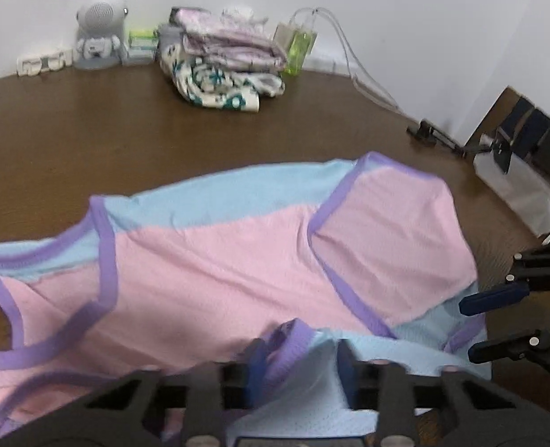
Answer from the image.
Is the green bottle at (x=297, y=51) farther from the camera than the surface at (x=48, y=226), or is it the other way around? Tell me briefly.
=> The more distant is the green bottle at (x=297, y=51).
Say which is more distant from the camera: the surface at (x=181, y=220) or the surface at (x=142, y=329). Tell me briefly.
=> I'd go with the surface at (x=181, y=220).
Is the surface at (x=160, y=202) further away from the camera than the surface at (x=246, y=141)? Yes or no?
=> no
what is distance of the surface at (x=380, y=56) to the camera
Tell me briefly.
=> About 75.0cm from the camera.
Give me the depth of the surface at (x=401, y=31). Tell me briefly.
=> 71.1cm.
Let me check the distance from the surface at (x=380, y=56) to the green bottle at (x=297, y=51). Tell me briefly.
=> approx 29.6cm
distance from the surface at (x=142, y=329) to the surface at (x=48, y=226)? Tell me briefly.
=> About 11.8cm, straight-line.
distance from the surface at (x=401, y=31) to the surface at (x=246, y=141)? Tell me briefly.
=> I'd say 64.5cm.
